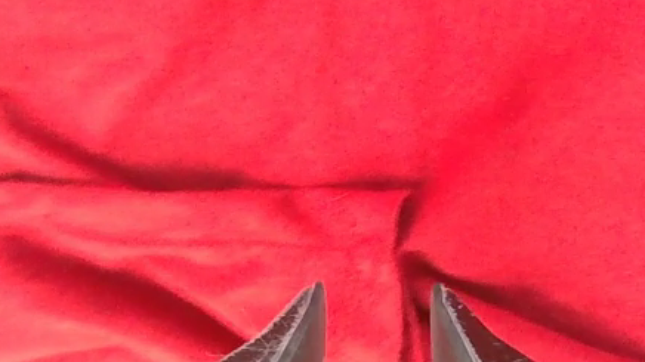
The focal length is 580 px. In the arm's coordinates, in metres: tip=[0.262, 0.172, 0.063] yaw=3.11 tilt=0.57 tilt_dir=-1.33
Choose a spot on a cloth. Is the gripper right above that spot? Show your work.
Cloth: pixel (358, 43)
Going straight down, the gripper lands at: (400, 238)
Error right in the picture ≈ -0.013 m
Error up in the picture ≈ 0.063 m
Picture right, in the arm's axes = (cos(yaw), sin(yaw)) = (cos(3.11), sin(3.11)) = (-1.000, 0.032)
Picture up, in the arm's axes = (-sin(yaw), cos(yaw)) = (-0.032, -1.000)
Move = error right × picture right + error up × picture up = -0.013 × (-1.000, 0.032) + 0.063 × (-0.032, -1.000) = (0.011, -0.063) m
New position = tip + move = (0.262, 0.172) + (0.011, -0.063) = (0.273, 0.109) m
Length of the move = √(0.011² + (-0.063)²) = 0.064 m
Lined up (within 0.02 m)? 0.064 ≥ 0.02, so no
